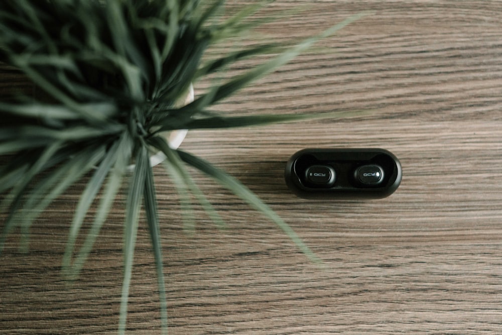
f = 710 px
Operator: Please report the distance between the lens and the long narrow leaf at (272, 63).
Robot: Around 39.2 cm.
